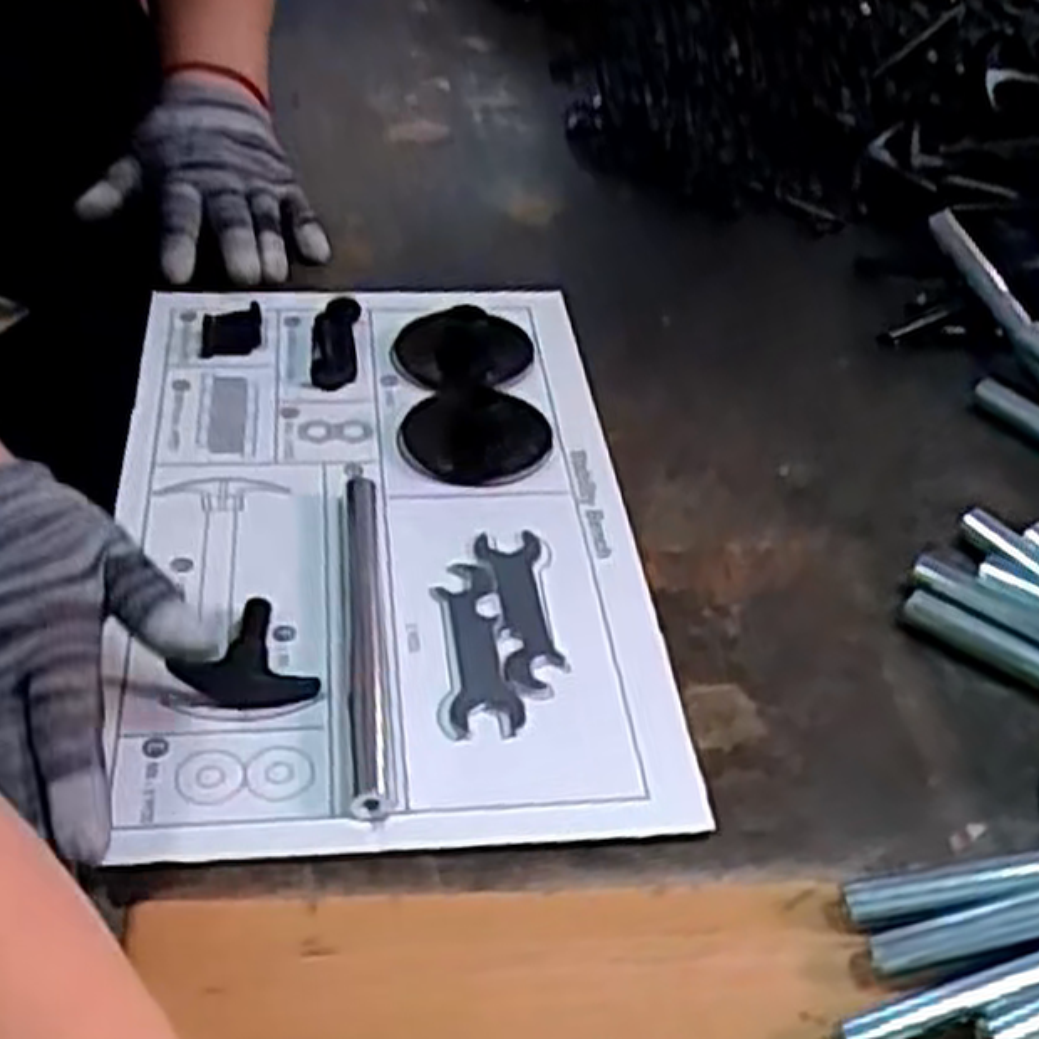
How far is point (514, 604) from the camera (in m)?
0.55
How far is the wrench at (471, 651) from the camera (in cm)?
53.6
